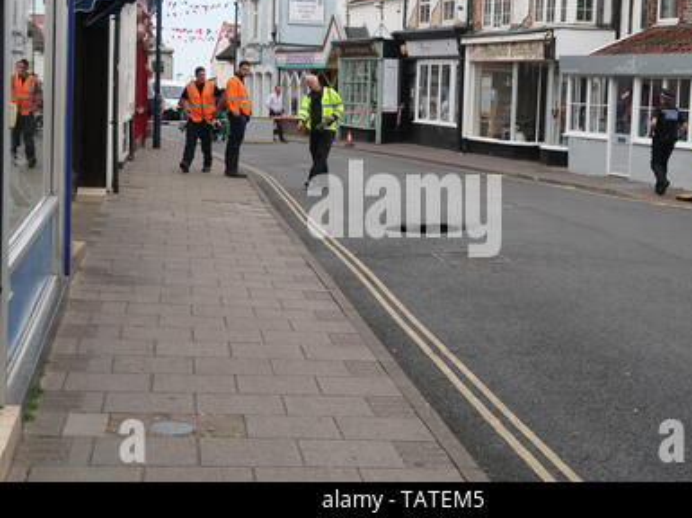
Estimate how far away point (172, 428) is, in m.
5.602
